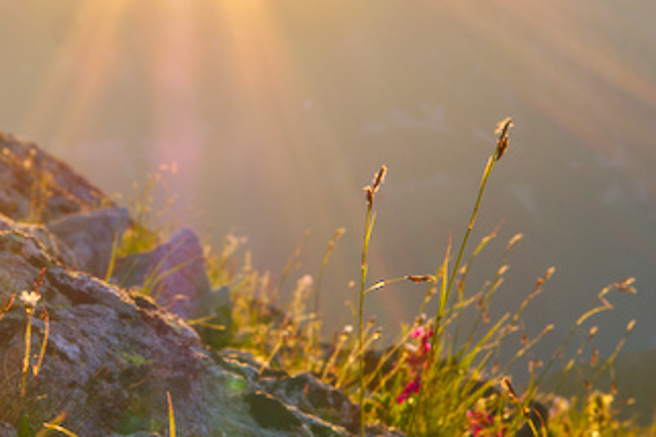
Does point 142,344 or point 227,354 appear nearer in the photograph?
point 142,344

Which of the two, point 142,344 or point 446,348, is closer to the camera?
point 142,344

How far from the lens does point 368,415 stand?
464 centimetres

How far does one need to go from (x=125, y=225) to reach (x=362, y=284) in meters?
4.45

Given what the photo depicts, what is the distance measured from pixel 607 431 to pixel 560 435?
785mm

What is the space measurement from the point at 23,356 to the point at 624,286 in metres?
2.43

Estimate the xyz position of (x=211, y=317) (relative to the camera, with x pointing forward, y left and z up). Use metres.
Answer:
(5.43, 0.77, -0.64)

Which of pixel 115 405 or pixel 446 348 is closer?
pixel 115 405

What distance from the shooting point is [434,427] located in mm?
4830

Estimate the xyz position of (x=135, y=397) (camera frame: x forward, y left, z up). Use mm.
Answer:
(3320, 774, -708)

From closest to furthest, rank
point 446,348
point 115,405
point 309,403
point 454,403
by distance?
1. point 115,405
2. point 309,403
3. point 454,403
4. point 446,348

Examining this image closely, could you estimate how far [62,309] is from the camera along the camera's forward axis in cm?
343

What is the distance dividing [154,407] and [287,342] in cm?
239

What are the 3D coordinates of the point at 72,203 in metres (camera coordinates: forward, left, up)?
(8.55, 2.70, 0.16)

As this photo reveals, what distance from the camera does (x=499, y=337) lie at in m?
4.95

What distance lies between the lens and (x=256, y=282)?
7.19m

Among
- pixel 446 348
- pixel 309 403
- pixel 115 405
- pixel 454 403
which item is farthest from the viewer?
pixel 446 348

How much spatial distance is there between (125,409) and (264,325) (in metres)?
2.75

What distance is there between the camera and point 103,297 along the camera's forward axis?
3.64m

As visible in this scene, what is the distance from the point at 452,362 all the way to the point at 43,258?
2585mm

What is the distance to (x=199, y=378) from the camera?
3586mm

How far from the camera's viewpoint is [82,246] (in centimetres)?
593

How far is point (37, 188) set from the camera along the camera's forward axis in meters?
7.90
